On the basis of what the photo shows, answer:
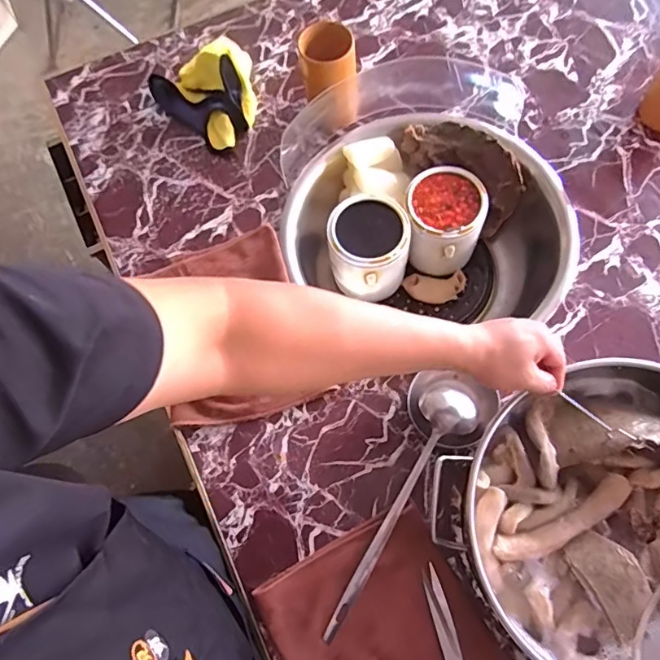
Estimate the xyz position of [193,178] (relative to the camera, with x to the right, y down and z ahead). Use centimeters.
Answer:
(-22.2, -24.3, 83.7)

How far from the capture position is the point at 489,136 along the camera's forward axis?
2.468 ft

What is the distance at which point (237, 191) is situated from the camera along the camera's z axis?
819 millimetres

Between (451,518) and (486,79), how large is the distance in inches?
28.30

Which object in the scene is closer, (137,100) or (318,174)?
(318,174)

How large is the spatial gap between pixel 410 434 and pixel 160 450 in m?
1.041

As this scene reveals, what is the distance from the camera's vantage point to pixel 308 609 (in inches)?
21.90

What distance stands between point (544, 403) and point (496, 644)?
0.297 m

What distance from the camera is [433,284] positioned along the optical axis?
0.826m

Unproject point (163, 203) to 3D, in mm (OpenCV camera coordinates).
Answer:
(-267, -200, 823)

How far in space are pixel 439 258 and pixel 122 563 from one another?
25.17 inches

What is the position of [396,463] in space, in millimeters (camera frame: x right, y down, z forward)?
(89, 179, 622)

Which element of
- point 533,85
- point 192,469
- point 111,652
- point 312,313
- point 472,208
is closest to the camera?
point 111,652

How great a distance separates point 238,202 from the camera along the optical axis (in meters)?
0.812

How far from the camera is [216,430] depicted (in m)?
0.662

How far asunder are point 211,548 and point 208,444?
13.4cm

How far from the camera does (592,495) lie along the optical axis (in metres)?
0.538

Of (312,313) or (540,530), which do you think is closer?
(312,313)

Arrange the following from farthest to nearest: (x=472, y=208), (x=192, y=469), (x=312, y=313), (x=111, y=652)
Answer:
1. (x=472, y=208)
2. (x=192, y=469)
3. (x=312, y=313)
4. (x=111, y=652)

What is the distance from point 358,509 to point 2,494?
0.477m

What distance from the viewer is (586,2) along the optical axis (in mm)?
923

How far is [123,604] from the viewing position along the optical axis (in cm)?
26.8

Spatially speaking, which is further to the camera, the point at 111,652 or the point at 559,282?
the point at 559,282
